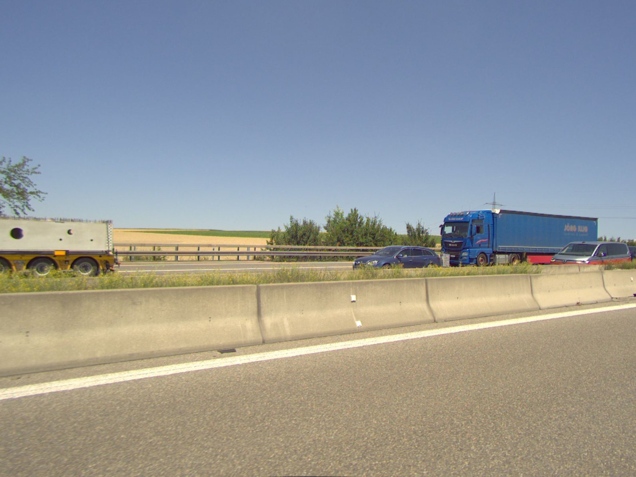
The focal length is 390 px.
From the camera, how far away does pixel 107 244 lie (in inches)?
596

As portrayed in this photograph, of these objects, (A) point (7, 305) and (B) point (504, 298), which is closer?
(A) point (7, 305)

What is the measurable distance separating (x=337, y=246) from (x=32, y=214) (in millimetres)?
23845

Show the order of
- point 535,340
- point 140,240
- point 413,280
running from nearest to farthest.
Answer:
point 535,340 → point 413,280 → point 140,240

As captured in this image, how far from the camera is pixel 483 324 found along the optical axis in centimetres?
706

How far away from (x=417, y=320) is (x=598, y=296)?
7.01 meters

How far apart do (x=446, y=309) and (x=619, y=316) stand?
3.75 metres

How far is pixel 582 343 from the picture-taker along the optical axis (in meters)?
5.87

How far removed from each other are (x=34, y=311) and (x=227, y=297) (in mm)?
2259

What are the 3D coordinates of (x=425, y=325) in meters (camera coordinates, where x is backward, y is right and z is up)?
(-6.97, 1.90, -1.49)

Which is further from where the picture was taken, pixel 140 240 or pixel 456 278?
pixel 140 240

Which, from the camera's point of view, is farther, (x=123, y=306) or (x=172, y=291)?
(x=172, y=291)

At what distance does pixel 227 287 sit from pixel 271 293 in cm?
68

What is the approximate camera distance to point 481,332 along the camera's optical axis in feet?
21.7

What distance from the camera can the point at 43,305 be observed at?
4.41 metres

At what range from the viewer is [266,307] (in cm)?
584

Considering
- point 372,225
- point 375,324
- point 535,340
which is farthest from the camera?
point 372,225

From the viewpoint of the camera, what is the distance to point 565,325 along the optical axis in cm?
712

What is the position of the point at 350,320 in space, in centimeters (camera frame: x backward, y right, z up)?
(-645, 54, -130)

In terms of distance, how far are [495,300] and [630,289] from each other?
659cm

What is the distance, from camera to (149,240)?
23325 millimetres

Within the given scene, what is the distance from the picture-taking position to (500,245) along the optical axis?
28.1 metres

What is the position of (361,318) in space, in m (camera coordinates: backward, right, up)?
(-6.71, 0.75, -1.31)
